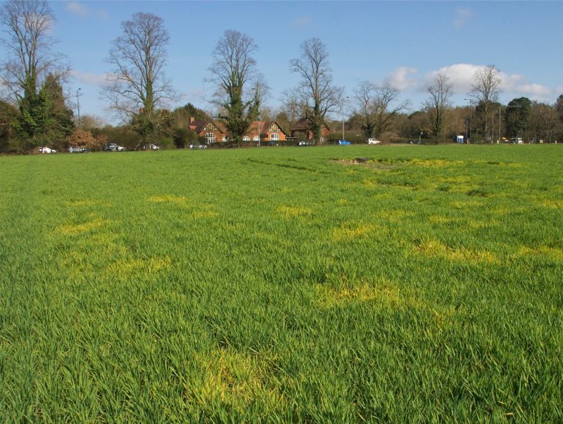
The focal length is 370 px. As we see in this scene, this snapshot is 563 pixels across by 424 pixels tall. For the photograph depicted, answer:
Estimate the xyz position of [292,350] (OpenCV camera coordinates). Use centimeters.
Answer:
(7, 85, 225)

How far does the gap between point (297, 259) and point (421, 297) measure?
1402 mm

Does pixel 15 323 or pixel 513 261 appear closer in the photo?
pixel 15 323

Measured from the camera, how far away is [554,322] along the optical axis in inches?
99.7

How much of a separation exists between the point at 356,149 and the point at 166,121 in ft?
114

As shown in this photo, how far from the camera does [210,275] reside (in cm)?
356

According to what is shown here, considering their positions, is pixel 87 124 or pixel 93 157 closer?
pixel 93 157

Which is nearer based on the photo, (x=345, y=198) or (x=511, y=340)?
(x=511, y=340)

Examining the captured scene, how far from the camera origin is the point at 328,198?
8562 millimetres

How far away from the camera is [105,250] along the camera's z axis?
15.2 ft

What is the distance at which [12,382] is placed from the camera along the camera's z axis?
6.70 ft

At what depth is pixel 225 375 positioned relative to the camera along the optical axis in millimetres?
2102

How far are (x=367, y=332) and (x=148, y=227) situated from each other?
172 inches

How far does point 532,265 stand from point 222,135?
69.8 meters

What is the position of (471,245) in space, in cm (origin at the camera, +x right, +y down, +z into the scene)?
(233, 40, 447)

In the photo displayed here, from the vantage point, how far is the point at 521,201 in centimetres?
762

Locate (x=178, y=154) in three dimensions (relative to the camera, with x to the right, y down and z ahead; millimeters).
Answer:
(-10454, -5851, 37031)

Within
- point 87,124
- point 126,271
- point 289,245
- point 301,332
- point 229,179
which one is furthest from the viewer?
point 87,124

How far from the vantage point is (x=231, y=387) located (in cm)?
202

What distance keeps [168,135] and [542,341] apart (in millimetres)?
65767

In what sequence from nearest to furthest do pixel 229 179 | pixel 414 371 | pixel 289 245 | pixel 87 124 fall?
pixel 414 371 < pixel 289 245 < pixel 229 179 < pixel 87 124

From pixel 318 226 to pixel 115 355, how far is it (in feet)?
12.8

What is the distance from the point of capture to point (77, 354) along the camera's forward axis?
2.26 metres
